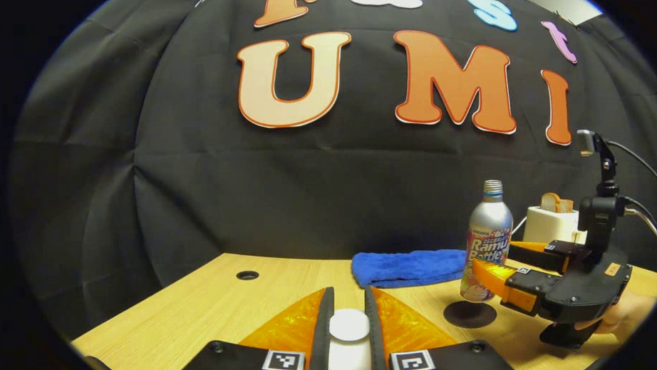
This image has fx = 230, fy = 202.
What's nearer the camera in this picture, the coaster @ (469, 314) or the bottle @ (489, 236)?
bottle
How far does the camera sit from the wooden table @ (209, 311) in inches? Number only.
12.1
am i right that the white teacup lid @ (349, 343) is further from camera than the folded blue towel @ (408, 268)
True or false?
False
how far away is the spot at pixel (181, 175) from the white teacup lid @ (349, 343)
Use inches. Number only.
25.7
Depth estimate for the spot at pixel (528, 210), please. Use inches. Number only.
18.7
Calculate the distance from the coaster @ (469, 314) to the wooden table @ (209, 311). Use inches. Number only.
17.8
